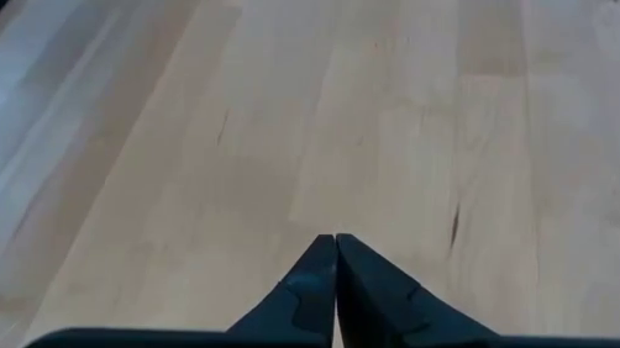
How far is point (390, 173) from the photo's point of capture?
260 millimetres

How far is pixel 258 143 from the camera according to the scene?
283 mm

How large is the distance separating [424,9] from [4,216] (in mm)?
362

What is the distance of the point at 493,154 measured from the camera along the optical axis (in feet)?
0.851

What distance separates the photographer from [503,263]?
8.78 inches

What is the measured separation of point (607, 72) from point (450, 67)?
4.00 inches

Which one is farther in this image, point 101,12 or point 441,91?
point 101,12

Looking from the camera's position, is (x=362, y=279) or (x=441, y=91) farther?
(x=441, y=91)

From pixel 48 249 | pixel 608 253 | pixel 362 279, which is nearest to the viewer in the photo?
pixel 362 279

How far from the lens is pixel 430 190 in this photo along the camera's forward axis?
0.251 metres

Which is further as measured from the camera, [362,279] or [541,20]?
[541,20]

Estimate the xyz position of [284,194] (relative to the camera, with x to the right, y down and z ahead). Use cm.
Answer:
(-1.7, 1.3, 25.9)

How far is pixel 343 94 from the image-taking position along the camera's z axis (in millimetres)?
299

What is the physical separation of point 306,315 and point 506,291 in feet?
0.621

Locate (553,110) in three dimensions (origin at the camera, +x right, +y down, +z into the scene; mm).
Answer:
(160, -42, 272)

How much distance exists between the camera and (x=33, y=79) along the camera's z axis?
0.347m

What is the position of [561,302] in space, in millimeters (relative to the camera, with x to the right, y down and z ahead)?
(129, 66, 210)

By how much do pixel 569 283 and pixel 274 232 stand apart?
0.162 meters

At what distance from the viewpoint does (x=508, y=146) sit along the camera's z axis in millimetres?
262

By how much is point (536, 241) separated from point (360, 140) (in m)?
0.120

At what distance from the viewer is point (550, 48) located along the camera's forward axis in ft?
0.989

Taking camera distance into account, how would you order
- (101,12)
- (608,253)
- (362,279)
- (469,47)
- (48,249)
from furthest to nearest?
(101,12)
(469,47)
(48,249)
(608,253)
(362,279)

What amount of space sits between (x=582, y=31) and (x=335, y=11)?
18.7 centimetres
